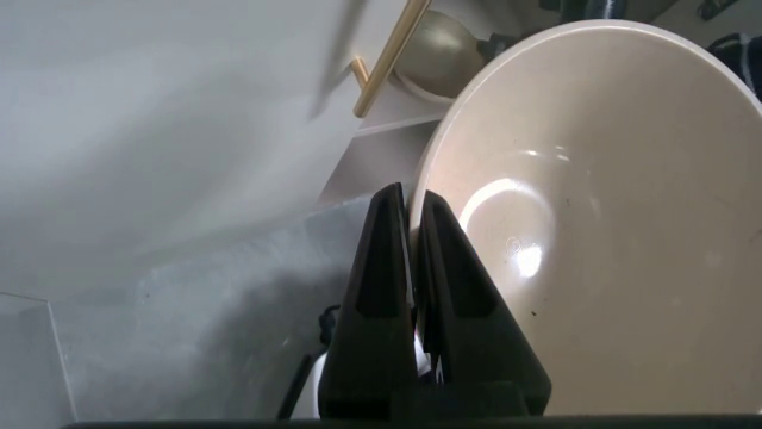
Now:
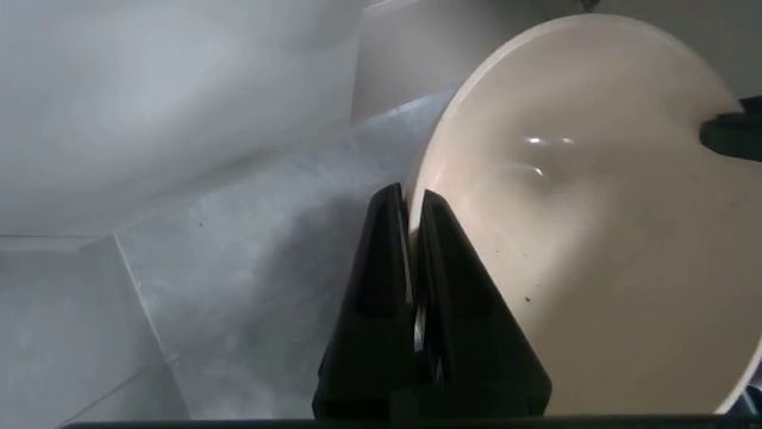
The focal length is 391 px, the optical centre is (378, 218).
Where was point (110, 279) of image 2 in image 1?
[39, 350]
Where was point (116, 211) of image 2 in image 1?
[83, 274]
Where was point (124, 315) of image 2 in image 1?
[48, 390]
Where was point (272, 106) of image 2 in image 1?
[266, 191]
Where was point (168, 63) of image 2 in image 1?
[229, 155]
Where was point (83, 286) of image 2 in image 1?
[16, 354]
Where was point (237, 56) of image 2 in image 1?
[270, 154]
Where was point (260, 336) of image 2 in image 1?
[195, 414]
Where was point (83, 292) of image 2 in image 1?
[15, 361]
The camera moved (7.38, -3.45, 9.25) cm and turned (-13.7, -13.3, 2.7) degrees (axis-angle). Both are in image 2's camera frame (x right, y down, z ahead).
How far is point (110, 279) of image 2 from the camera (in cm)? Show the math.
Match in image 1: (39, 350)
Lens distortion: small
With the camera's turn undone = (39, 350) rotated by (13.7, 13.3, -2.7) degrees = (188, 251)
Shift in x = 188 − 110 = 78 px
Pixels from centre = 188 − 378 = -190 px
Depth = (focal length × move right − pixels from centre × move ahead) / shift = (391 × 7.38 − (-190) × 9.25) / 78 = (2885.58 − (-1757.5)) / 78 = 4643.08 / 78 = 59.5 cm
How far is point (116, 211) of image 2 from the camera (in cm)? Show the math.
Match in image 1: (83, 274)
Lens distortion: small
With the camera's turn undone = (83, 274) rotated by (13.7, 13.3, -2.7) degrees = (208, 189)
Shift in x = 208 − 116 = 92 px
Pixels from centre = 208 − 378 = -170 px
Depth = (focal length × move right − pixels from centre × move ahead) / shift = (391 × 7.38 − (-170) × 9.25) / 92 = (2885.58 − (-1572.5)) / 92 = 4458.08 / 92 = 48.5 cm
